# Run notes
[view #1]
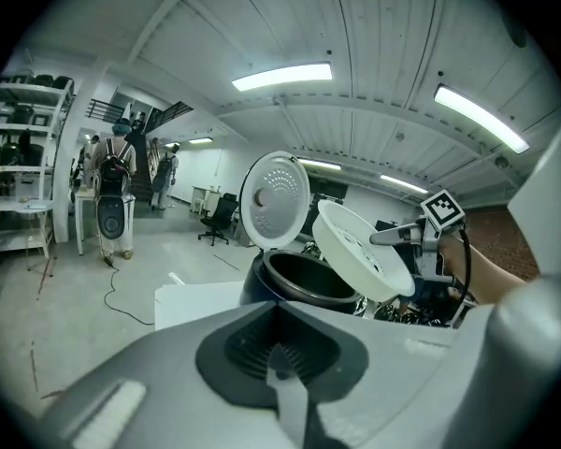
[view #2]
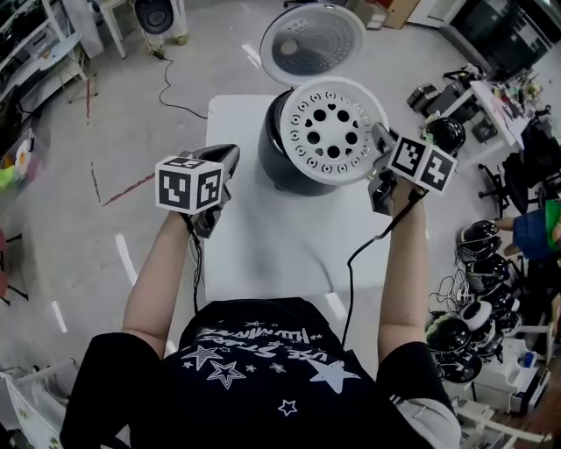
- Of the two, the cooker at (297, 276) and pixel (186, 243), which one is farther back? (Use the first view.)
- Pixel (186, 243).
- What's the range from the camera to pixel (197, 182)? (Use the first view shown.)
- 4.19 m.
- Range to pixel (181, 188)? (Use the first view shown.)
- 4.47 m.
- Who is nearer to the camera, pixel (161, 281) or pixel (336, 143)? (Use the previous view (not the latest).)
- Pixel (161, 281).
